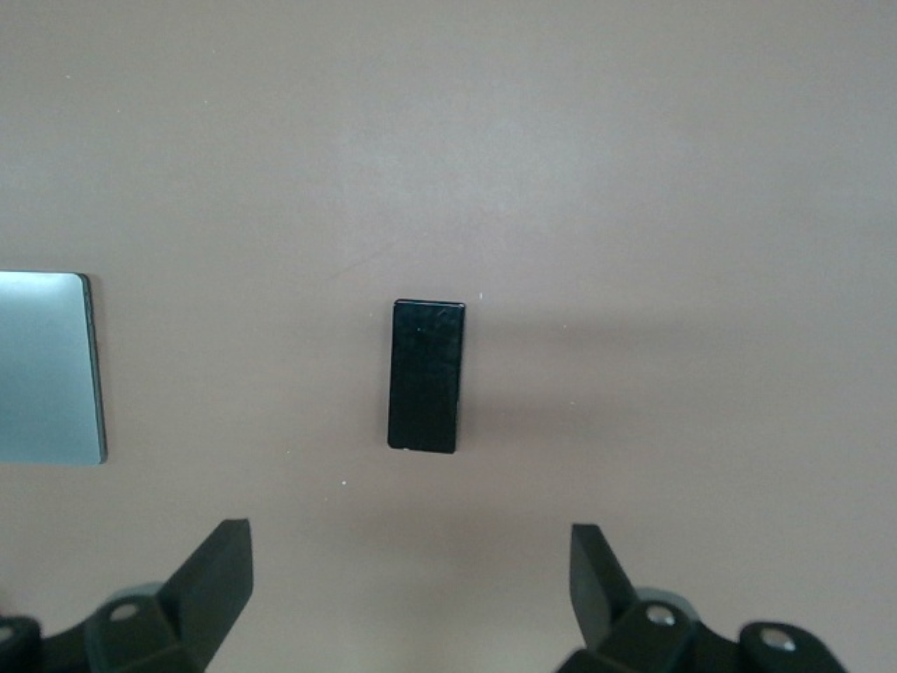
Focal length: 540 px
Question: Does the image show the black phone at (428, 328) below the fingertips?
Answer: No.

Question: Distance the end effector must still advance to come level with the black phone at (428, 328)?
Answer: 39 centimetres.

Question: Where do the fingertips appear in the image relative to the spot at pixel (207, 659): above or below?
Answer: Above.

